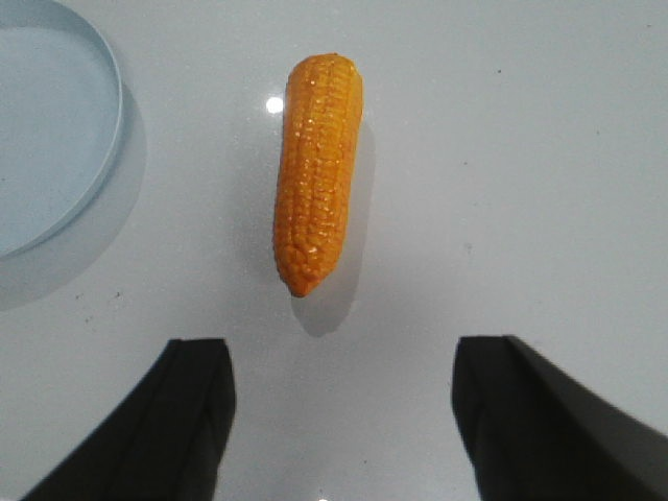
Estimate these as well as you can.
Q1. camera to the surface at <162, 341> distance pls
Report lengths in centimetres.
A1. 28.3 cm

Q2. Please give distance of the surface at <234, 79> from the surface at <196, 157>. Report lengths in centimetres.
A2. 5.8 cm

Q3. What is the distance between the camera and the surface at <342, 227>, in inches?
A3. 10.7 in

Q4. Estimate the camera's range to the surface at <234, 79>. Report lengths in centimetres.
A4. 33.2 cm

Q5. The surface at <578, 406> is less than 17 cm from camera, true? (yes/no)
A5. yes

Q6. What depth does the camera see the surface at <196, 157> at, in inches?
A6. 12.5 in

